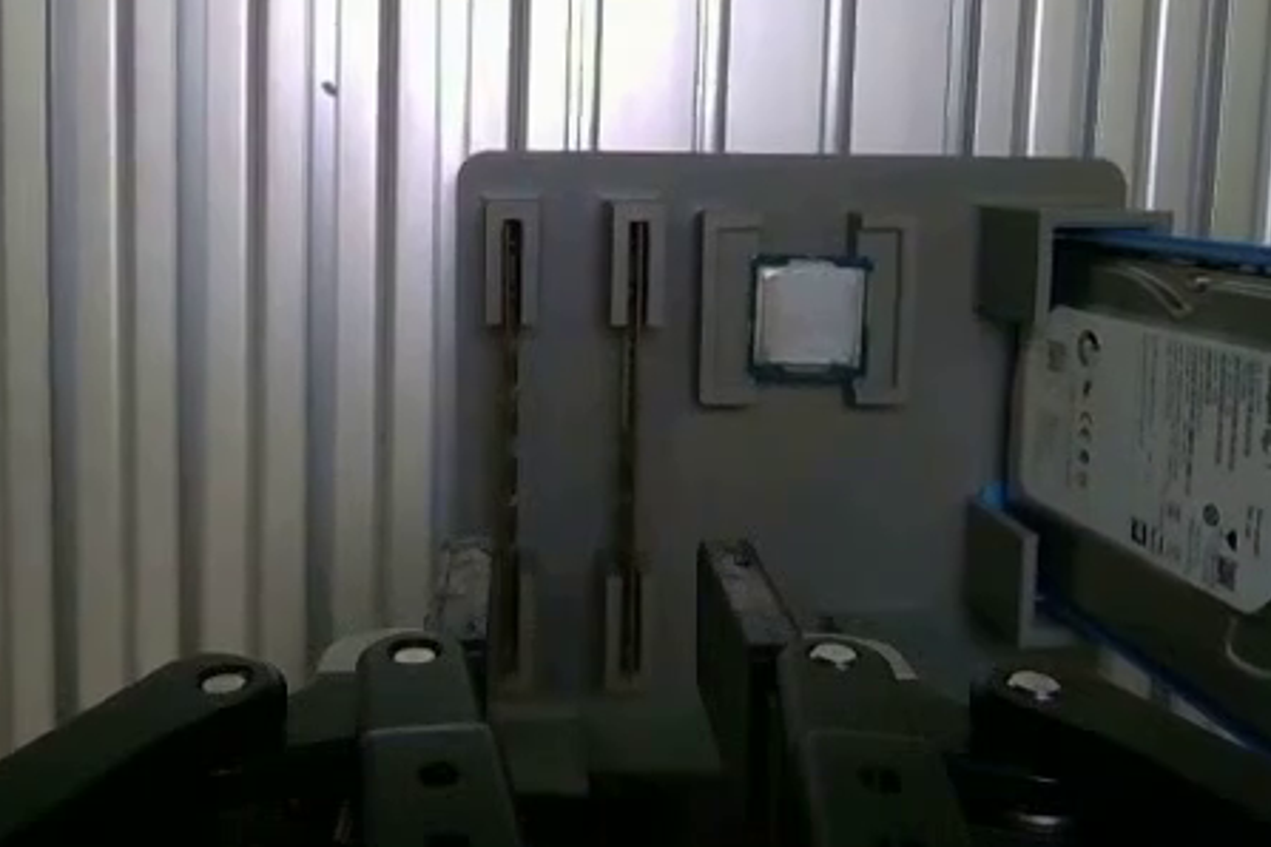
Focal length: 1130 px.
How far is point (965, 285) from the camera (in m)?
0.343
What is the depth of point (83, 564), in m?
0.352
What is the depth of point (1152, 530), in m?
0.273
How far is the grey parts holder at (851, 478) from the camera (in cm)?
35.0
